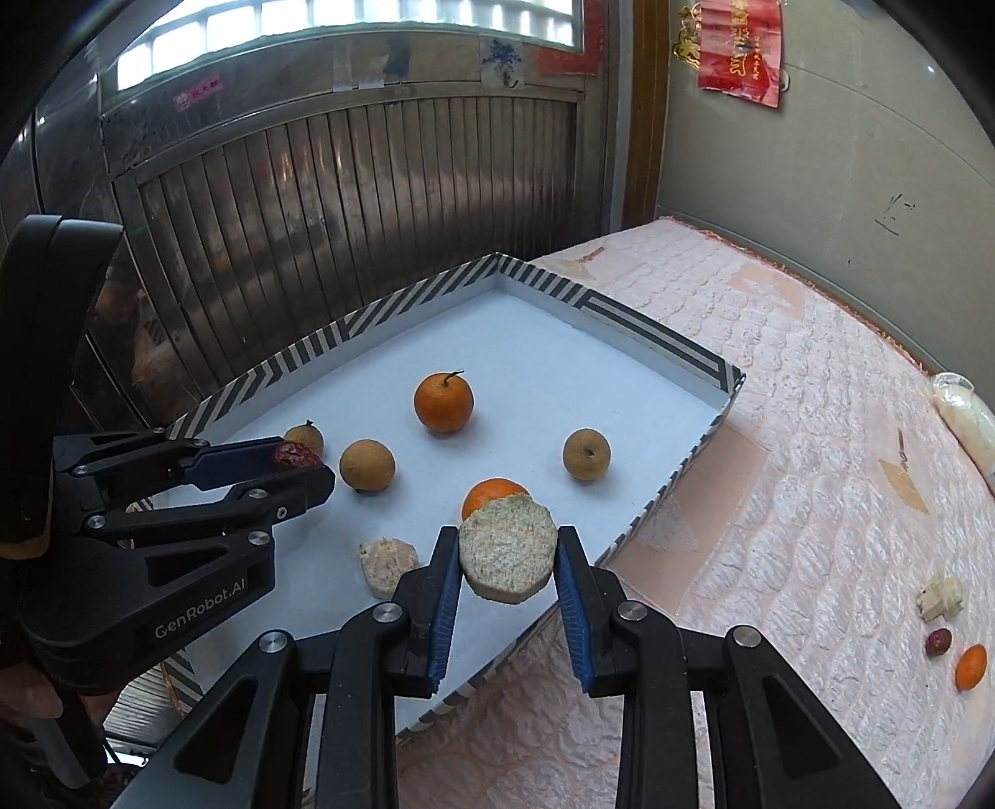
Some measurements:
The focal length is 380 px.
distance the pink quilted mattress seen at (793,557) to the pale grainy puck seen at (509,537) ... 16.6cm
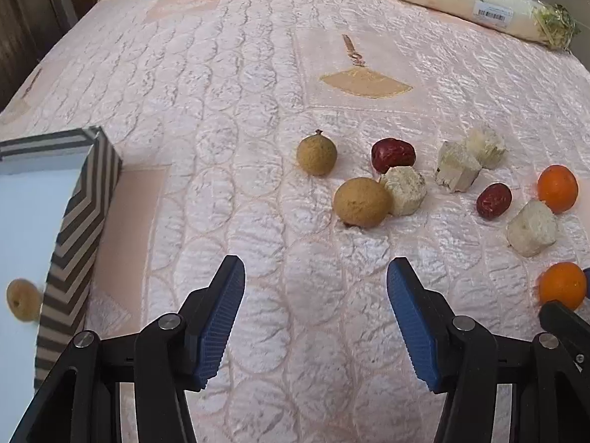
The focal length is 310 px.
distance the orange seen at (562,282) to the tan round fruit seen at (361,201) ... 12.8cm
